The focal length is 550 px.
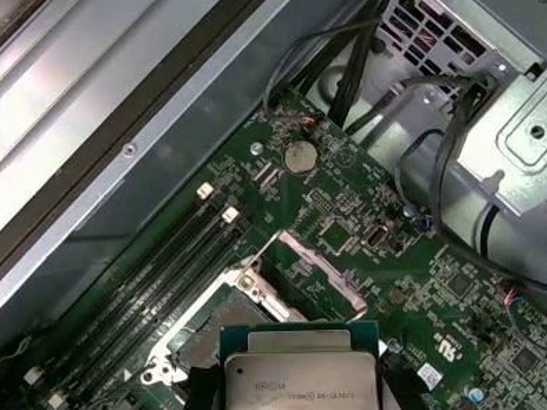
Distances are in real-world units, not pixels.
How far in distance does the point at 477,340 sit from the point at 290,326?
0.22 meters

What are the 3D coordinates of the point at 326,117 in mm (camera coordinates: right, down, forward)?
(33, -55, 338)

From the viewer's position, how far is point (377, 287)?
1.098 ft

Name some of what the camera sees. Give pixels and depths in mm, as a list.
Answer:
- cpu cover [313, 258]: 317 mm
- silver drive cage [546, 119]: 254 mm

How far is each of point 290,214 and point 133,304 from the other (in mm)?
110

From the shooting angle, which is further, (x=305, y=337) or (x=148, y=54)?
(x=148, y=54)

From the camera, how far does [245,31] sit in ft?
0.63

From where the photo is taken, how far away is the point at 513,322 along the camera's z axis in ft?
1.05

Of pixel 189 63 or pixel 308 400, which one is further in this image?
pixel 189 63

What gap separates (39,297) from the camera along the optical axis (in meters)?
0.28

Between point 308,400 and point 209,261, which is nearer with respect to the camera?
point 308,400

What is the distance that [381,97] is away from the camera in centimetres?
35.5

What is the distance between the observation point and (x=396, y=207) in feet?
1.10

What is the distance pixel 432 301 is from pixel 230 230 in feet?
0.42

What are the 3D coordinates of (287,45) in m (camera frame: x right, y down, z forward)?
(0.007, -0.082, 0.278)

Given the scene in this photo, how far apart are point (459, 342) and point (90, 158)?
0.809 ft

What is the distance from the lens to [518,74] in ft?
0.84

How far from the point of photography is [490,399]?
1.085ft
